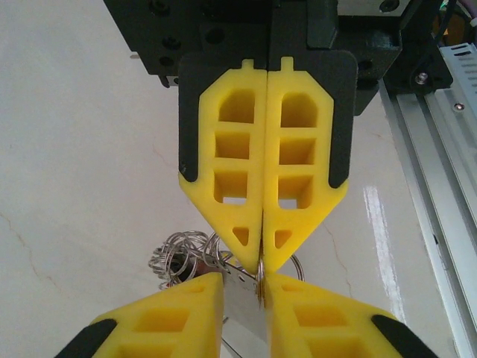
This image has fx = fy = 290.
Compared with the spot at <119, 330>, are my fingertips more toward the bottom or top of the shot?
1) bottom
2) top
2) top
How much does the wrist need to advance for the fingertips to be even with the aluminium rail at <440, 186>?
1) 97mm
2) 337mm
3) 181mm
3) 181mm
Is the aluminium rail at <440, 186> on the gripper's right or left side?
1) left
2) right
2) right
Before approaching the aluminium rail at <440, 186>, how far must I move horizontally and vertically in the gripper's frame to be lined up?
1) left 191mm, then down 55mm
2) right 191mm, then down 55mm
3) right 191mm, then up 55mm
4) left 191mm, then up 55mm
2) right 191mm, then down 55mm
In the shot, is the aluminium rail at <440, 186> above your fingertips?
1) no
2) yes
2) yes
